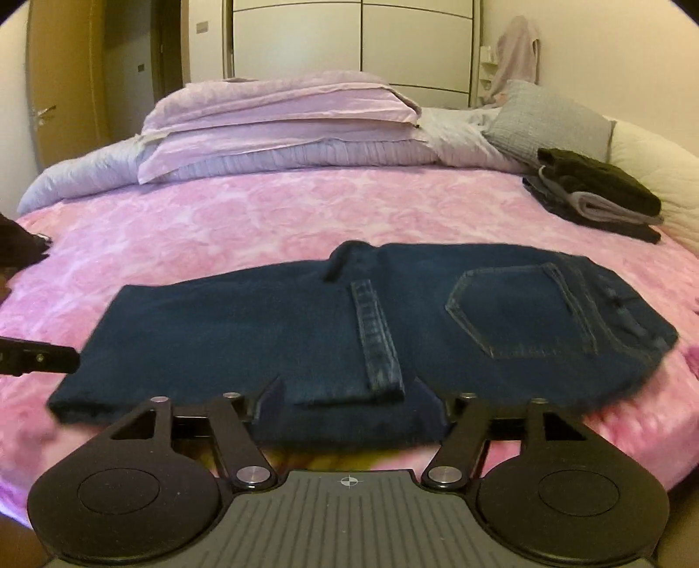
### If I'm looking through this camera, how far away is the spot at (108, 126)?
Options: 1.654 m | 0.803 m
1.654 m

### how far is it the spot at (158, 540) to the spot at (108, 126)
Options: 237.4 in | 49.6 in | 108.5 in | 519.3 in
108.5 in

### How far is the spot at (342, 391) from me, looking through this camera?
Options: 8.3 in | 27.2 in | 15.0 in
8.3 in

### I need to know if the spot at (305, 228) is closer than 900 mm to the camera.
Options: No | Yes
Yes

